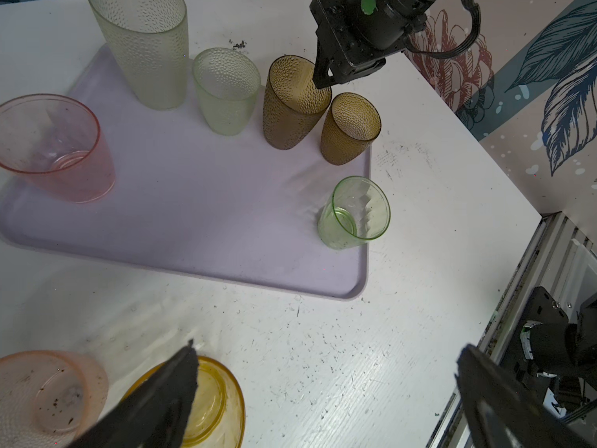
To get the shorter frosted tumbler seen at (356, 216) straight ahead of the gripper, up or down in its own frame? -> down
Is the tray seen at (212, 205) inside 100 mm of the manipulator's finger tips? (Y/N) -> N
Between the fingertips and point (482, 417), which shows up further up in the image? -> the fingertips
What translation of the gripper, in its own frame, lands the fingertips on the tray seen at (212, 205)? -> 135 mm left / 55 mm down / 227 mm forward
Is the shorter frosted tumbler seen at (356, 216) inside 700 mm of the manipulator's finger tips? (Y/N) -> Y
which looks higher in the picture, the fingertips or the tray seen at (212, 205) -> the tray seen at (212, 205)
